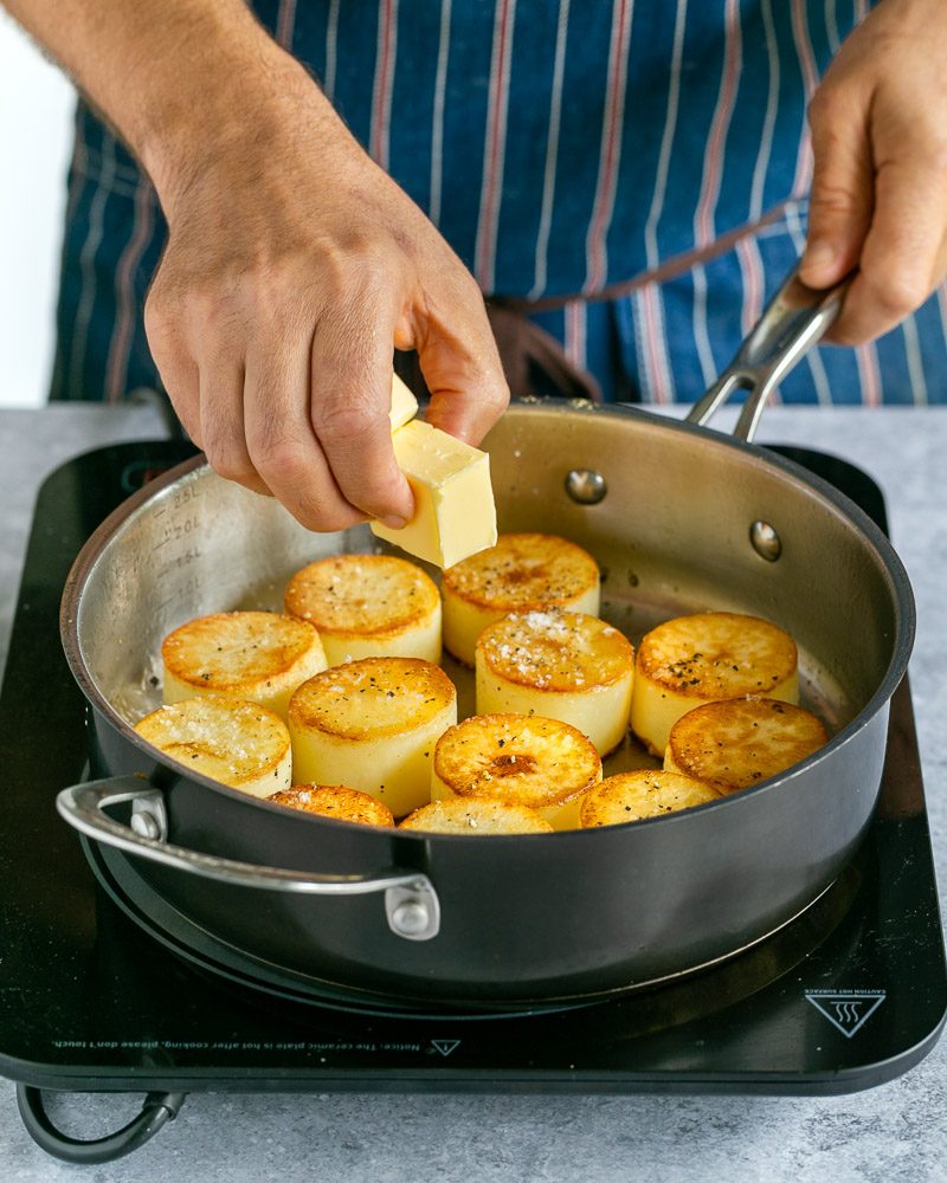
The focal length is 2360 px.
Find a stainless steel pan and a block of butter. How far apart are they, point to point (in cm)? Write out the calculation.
Stainless steel pan: pixel (532, 883), depth ≈ 65.7 cm
Block of butter: pixel (443, 496), depth ≈ 74.6 cm
Gap in the image plane ≈ 11.4 cm
Depth gap = 74.6 - 65.7 = 8.9 cm
Total distance = √(gap in the image plane² + depth gap²) = √(11.4² + 8.9²) = 14.5 cm
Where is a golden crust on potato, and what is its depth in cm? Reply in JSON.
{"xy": [372, 698], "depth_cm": 79.9}
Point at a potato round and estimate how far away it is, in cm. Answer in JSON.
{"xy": [373, 728], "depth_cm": 78.3}
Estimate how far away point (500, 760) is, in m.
0.766
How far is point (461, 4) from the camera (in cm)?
97.1
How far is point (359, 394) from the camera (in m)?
0.692
